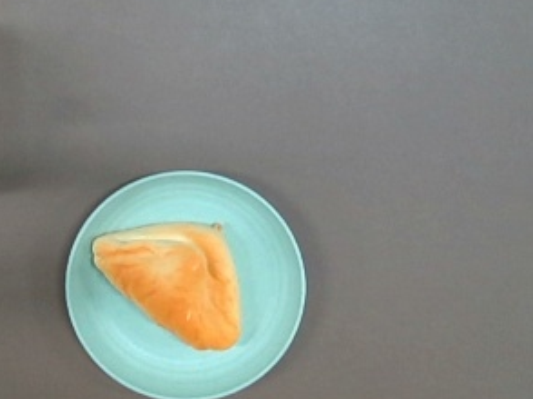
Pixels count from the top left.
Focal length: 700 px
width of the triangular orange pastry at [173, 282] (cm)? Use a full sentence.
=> The span of the triangular orange pastry at [173, 282] from edge to edge is 9.1 cm.
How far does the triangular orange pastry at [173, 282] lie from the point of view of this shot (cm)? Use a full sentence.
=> The camera is separated from the triangular orange pastry at [173, 282] by 55.6 cm.
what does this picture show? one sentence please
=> a golden-brown, roughly triangular piece of bread or pastry sits on a pale teal plate on a plain grey surface.
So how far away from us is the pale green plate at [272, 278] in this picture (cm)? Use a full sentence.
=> The camera sees the pale green plate at [272, 278] at a depth of 59.0 cm.
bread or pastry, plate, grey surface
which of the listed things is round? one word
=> plate
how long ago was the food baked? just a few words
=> can't tell from a photo
